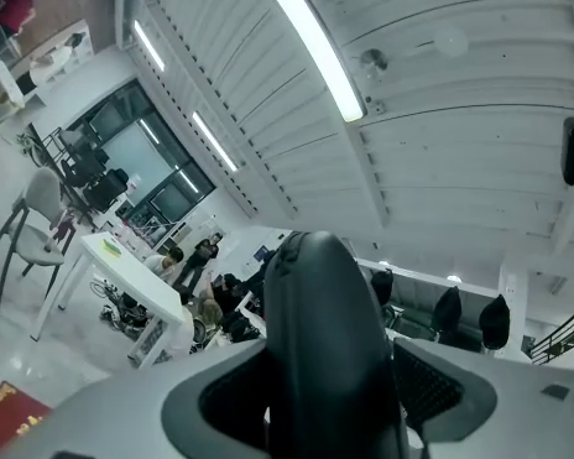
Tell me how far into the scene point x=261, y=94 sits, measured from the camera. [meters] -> About 2.164 meters.
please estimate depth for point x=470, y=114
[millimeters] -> About 856 millimeters.
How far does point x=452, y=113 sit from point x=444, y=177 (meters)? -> About 0.603 meters.
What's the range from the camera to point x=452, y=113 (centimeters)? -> About 96.0 centimeters.
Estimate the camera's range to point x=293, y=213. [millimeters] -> About 3780 millimeters.
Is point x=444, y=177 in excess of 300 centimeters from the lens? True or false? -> False.
